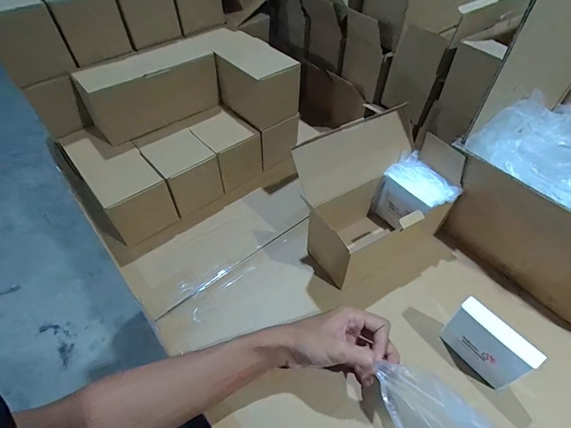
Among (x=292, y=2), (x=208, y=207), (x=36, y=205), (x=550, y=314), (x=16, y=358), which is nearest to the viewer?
(x=550, y=314)

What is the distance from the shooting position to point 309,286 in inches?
18.81

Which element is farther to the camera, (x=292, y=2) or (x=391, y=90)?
(x=292, y=2)

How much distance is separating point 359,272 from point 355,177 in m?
0.142

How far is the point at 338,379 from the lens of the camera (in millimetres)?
394

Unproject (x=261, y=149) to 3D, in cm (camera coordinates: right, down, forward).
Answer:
(-4.5, -12.0, 60.9)

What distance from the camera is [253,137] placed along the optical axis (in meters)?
0.570

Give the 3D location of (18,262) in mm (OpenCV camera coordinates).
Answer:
(-1093, 200, 1334)

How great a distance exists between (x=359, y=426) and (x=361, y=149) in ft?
1.133

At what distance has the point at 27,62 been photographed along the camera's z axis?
2.176 ft

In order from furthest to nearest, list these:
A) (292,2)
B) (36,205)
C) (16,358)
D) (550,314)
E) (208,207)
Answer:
(36,205) → (16,358) → (292,2) → (208,207) → (550,314)

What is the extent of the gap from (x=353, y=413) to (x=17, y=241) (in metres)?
1.618

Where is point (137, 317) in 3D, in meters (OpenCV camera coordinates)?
(-0.531, 0.372, 1.167)

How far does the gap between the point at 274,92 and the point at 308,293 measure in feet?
1.089

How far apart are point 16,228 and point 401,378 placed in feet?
5.730

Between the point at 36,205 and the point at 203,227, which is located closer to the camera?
the point at 203,227

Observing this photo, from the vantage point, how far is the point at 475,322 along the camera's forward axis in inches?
14.57

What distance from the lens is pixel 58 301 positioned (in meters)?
1.211

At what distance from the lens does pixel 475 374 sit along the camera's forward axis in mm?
406

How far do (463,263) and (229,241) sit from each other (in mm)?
374

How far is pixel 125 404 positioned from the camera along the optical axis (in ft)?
1.077

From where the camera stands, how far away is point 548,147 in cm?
51.2

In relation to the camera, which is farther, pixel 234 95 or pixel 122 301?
pixel 122 301
